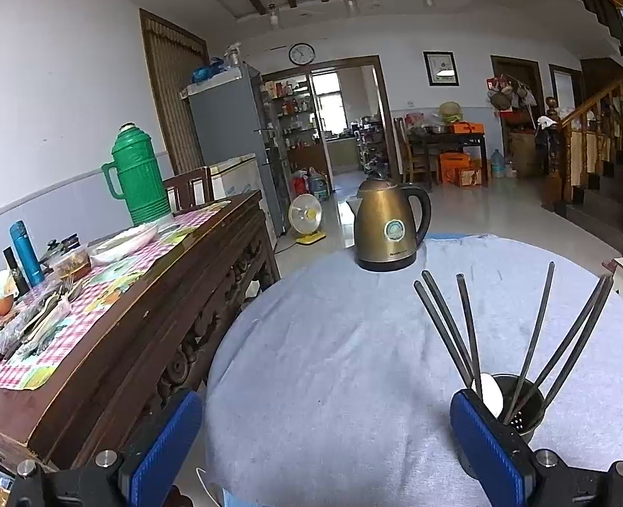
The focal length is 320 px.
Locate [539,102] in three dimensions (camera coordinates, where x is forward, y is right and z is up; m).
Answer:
(3.726, 3.574, 2.625)

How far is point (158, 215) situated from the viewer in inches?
32.71

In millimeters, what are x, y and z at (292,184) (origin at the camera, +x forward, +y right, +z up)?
(4062, -252, 898)

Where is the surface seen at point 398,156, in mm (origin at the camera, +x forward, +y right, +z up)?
(4430, 1261, 1468)

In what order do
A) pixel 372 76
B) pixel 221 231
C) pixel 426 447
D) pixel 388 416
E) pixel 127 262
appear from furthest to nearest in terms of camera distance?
pixel 372 76 > pixel 221 231 > pixel 127 262 > pixel 388 416 > pixel 426 447

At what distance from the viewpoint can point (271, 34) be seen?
3822mm

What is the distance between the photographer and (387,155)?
4.53 metres

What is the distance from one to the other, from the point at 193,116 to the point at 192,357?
2.86 meters

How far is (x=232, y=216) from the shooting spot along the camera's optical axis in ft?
2.57

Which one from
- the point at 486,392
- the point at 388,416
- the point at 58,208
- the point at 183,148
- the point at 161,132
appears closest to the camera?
the point at 486,392

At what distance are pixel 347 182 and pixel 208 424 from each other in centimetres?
459.6

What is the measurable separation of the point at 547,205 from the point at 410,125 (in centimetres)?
220.5

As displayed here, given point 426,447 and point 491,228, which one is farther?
point 491,228

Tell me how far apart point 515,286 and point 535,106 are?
515.2 centimetres

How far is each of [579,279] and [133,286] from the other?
0.88 meters

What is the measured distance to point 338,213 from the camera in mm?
3530

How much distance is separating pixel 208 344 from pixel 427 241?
63.2 centimetres

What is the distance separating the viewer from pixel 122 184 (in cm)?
77.8

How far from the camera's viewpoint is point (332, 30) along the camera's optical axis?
3.77 metres

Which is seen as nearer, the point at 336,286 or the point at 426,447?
the point at 426,447

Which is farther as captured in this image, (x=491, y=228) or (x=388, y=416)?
(x=491, y=228)

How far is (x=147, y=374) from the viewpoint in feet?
1.22

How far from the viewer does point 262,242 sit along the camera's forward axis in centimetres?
103.1
